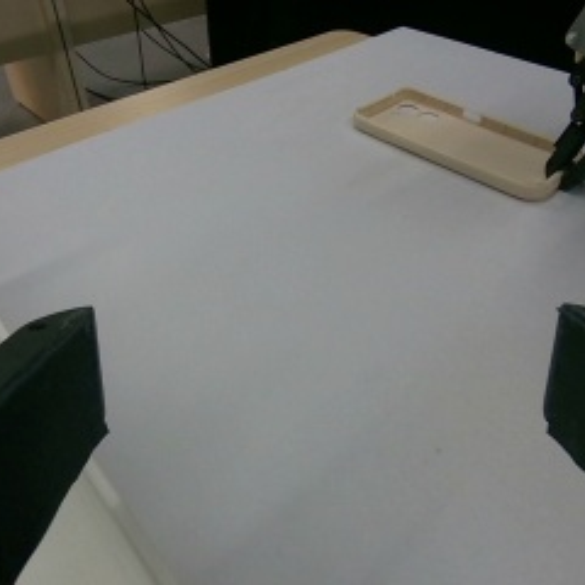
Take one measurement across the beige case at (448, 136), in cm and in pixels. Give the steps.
Real size ≈ 16.9 cm
Edge pixels: (366, 105), (560, 179)
Size in pixels = √((560 - 366)² + (179 - 105)²) = 208 px
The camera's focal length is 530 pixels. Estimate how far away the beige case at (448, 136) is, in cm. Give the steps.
Distance from the camera = focal length × real size / size in pixels = 530 × 16.9 / 208 = 43.1 cm
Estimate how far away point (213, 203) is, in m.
0.36
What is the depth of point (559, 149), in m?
0.36
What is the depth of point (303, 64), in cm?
54.8
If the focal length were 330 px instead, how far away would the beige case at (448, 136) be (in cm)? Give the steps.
Distance from the camera = focal length × real size / size in pixels = 330 × 16.9 / 208 = 26.8 cm
